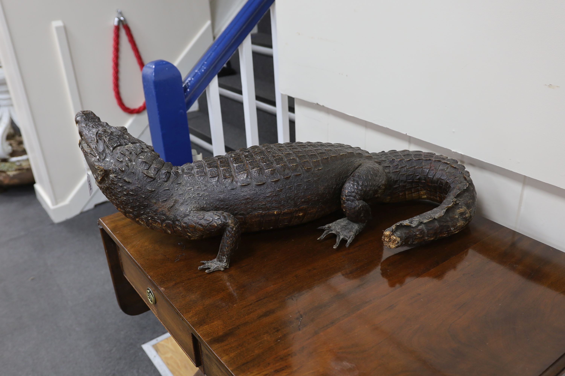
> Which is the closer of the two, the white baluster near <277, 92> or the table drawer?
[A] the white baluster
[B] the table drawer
[B]
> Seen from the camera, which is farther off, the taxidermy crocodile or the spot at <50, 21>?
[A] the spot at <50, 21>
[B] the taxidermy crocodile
[A]
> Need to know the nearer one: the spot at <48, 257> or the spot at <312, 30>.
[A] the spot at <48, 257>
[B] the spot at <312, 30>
[B]
